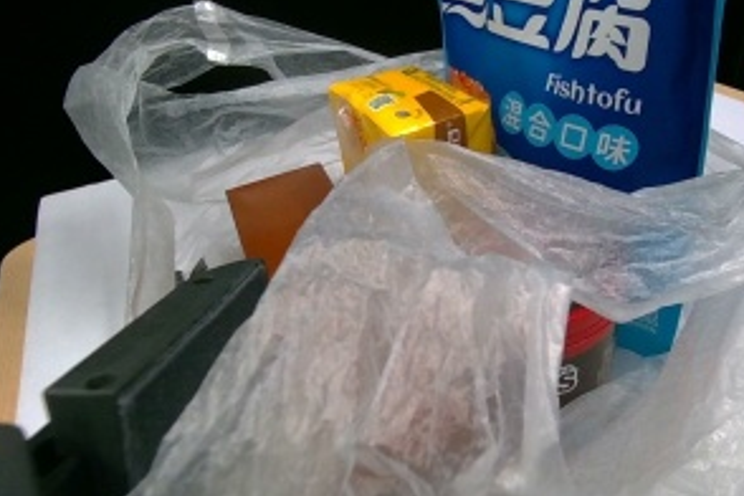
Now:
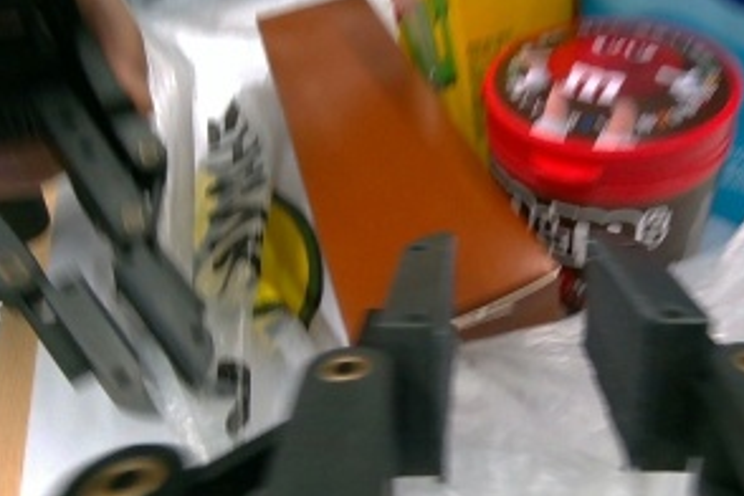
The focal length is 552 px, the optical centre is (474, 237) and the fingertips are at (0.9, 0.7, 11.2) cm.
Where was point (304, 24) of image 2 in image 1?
[264, 190]
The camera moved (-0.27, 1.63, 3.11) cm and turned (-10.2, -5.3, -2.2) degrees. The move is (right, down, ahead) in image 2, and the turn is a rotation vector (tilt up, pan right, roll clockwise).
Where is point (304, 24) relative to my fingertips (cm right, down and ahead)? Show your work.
Same point in image 1: (264, 190)
Lens distortion: small
Without the rotation = (264, 190) rotated by (10.2, 5.3, 2.2) degrees = (319, 84)
Parallax in y = 84 - 24 = 60 px
Pixels from centre = 84 - 237 = -153 px
Depth = (focal length * move down - pixels from centre * move ahead) / parallax = (552 * 1.63 - (-153) * 3.11) / 60 = (899.76 - (-475.83)) / 60 = 1375.59 / 60 = 22.9 cm
Right of the camera = (x - centre x) * depth / focal length = (304 - 474) * 22.9 / 552 = -7.1 cm
Down from the camera = (y - centre y) * depth / focal length = (24 - 237) * 22.9 / 552 = -8.8 cm
From the fingertips = (right, down, depth) - fingertips = (-7.1, -8.8, 22.9) - (0.9, 0.7, 11.2) = (-8.0, -9.5, 11.7) cm
Between the fingers? no
